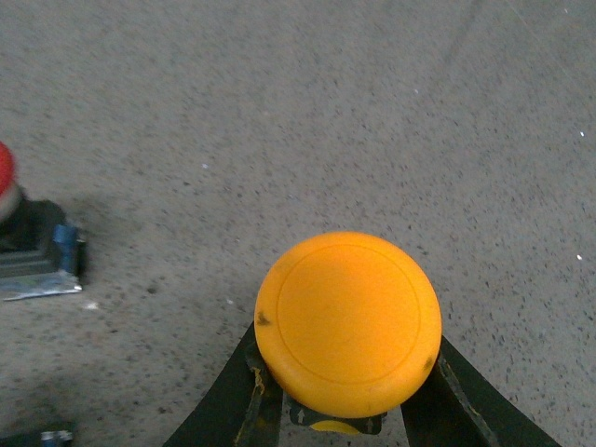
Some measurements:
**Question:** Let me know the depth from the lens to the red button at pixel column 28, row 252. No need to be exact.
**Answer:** ~0.14 m

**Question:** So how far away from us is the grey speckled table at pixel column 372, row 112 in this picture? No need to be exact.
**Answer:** ~0.27 m

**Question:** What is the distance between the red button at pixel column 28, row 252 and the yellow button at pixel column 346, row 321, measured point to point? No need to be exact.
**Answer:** ~0.13 m

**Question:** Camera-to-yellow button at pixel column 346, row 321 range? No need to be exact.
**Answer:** ~0.07 m

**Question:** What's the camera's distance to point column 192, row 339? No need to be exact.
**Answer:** ~0.17 m

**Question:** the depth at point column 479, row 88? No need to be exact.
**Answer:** ~0.30 m

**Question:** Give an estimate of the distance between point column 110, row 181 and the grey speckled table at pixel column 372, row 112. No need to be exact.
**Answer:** ~0.18 m

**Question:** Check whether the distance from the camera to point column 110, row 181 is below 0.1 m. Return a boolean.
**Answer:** false

